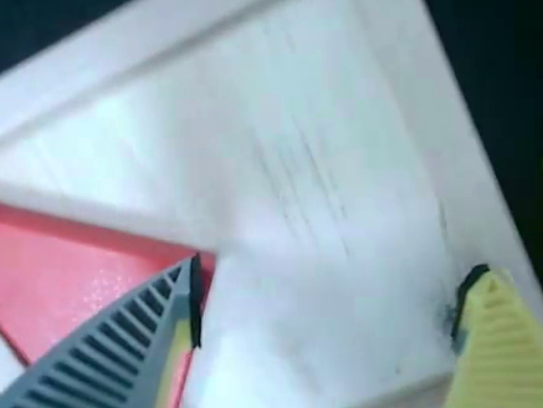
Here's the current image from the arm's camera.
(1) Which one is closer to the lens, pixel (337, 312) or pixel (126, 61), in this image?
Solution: Pixel (126, 61)
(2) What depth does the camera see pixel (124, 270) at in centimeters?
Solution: 12.0 cm
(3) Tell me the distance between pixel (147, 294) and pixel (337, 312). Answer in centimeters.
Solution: 4.5 cm
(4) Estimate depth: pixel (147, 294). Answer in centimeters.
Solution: 10.9 cm
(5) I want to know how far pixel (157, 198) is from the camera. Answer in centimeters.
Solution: 11.9 cm
